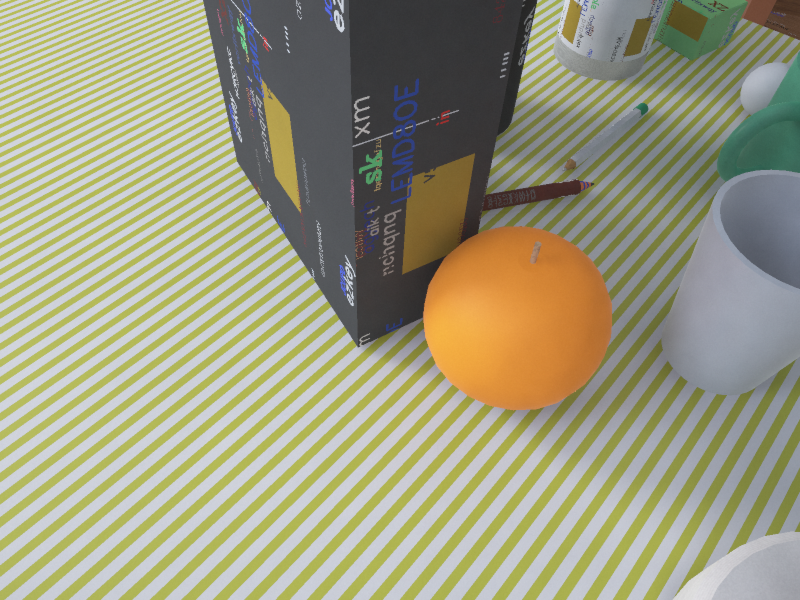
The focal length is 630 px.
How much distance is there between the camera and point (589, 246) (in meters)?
0.358

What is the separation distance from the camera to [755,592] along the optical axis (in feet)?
0.704

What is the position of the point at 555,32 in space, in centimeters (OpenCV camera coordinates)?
(12.3, -21.1, 49.9)

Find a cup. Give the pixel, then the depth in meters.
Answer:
(731,296), 0.251 meters

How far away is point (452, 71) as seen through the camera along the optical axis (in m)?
0.212

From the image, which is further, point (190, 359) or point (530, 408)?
point (190, 359)

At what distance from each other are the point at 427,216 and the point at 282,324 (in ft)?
0.331

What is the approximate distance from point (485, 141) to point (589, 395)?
132 mm

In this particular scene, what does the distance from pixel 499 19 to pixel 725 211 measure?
141 mm

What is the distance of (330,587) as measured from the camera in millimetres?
243

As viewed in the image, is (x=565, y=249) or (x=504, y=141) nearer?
(x=565, y=249)

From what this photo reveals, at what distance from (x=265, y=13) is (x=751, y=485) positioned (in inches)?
11.01

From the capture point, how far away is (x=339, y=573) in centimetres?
24.6

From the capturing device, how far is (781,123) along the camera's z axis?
13.88 inches

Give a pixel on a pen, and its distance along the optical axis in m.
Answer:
(534, 194), 0.372 m

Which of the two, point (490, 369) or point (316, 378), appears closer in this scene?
point (490, 369)

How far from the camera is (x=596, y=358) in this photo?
0.255 meters

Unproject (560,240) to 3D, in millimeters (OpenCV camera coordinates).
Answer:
(67, -25, 264)

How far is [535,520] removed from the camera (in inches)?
10.31
